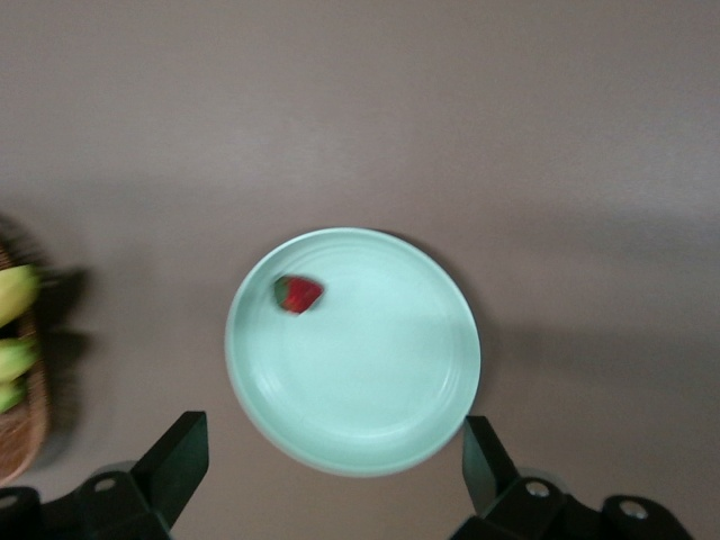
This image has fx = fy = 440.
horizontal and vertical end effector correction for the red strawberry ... Left by 41 mm and up by 34 mm
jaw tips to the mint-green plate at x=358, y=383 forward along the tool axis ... 192 mm
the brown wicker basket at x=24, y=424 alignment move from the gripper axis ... Left by 328 mm and down by 110 mm
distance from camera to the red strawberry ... 329 mm
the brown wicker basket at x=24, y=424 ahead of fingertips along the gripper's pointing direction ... 257 mm
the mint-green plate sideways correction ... Right by 6 mm
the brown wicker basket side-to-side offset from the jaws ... Left by 328 mm
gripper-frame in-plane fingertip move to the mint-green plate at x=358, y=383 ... Right by 6 mm and down by 44 mm
